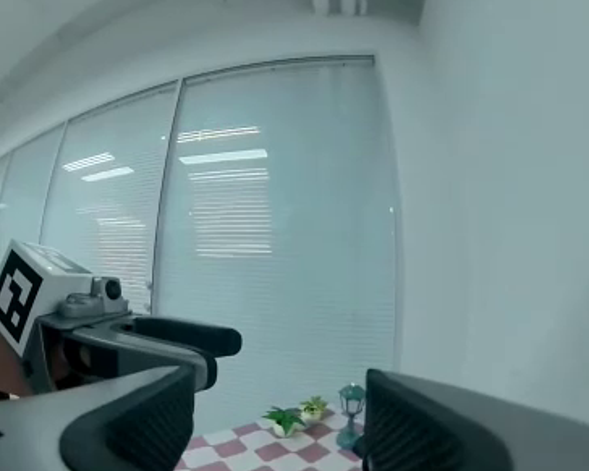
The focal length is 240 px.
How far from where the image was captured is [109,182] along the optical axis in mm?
1204

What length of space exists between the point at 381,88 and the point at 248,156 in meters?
0.725

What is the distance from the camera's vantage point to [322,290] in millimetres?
950

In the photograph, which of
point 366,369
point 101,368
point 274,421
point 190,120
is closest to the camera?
point 101,368

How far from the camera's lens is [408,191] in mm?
963

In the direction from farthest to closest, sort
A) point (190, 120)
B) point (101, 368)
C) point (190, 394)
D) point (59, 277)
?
1. point (190, 120)
2. point (59, 277)
3. point (101, 368)
4. point (190, 394)

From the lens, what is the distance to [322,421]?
0.684 meters

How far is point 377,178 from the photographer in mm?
1012

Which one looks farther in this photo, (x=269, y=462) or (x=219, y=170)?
(x=219, y=170)

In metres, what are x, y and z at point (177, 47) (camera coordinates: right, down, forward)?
(-0.744, -1.263, 1.319)

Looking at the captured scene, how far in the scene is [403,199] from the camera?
0.958 m

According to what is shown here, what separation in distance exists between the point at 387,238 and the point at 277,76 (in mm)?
987

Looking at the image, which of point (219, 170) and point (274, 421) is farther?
point (219, 170)

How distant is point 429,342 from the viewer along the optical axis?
838mm

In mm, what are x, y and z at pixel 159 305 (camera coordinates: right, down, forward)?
(-629, 321, 1018)

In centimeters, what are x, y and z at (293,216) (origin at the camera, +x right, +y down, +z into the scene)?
(-0.3, -8.1, 102.4)

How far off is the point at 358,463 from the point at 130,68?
2382mm

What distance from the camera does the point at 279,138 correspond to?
1.107 m

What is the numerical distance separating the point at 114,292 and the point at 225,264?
2.797 ft

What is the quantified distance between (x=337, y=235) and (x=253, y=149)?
1.817 feet

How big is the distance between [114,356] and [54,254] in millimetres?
130

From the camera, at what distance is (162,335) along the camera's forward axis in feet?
0.620

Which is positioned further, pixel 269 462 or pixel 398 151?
pixel 398 151
